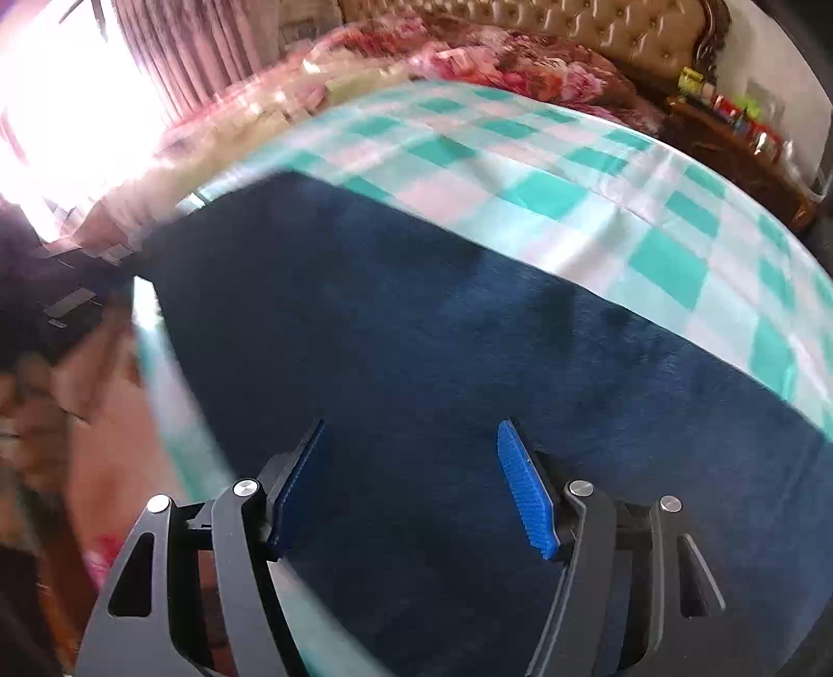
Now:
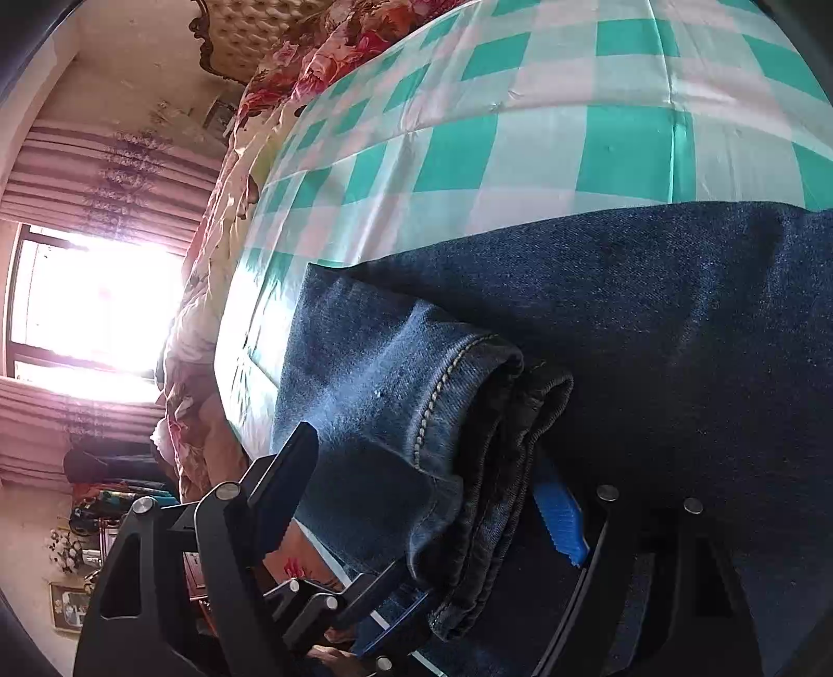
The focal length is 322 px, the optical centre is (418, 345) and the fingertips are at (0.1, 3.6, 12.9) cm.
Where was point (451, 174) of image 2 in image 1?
[666, 280]
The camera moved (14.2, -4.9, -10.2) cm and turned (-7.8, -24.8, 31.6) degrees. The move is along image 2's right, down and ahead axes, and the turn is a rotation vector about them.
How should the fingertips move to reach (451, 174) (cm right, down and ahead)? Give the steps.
In image 1: (666, 280)
Lens distortion: too large to triangulate
Depth ≈ 17.7 cm
Right of the camera ≈ 2.0 cm
Down from the camera ≈ -10.5 cm
From the fingertips = (right, down, depth) − fingertips = (2.0, -10.5, 17.7) − (0.1, 3.6, 12.9) = (1.9, -14.1, 4.8) cm
Between the fingers? no
